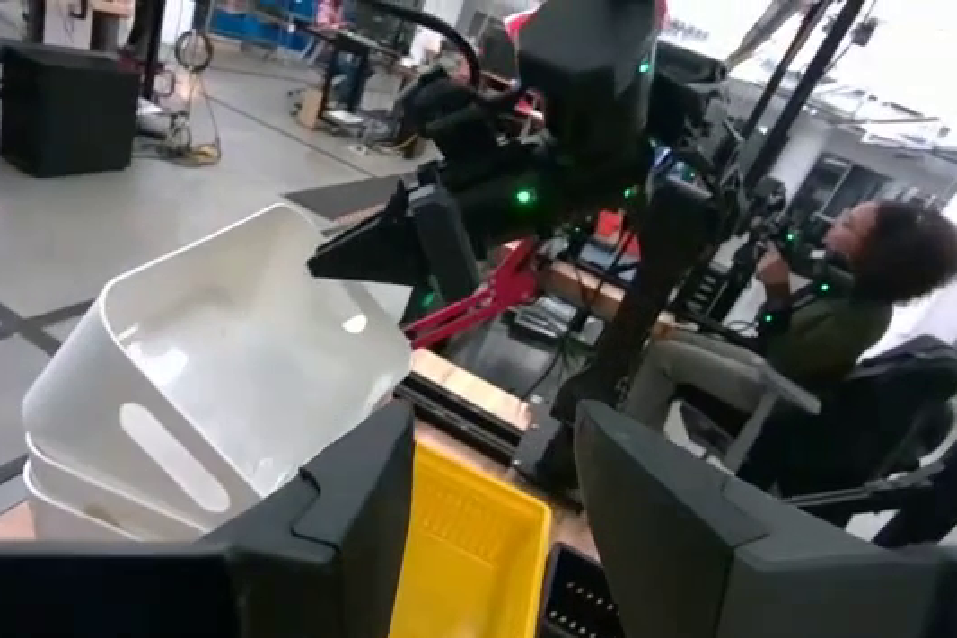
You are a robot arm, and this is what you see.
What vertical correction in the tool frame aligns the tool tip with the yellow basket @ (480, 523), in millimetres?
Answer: 210 down
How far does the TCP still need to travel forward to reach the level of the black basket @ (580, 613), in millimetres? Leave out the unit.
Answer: 208
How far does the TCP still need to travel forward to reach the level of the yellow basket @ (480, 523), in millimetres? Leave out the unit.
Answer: 237
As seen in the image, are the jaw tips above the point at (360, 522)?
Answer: yes
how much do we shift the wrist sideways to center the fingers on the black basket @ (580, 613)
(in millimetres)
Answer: 78 right
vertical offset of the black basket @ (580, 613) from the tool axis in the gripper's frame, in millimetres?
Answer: 262 down
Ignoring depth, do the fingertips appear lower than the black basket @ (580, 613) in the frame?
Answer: no
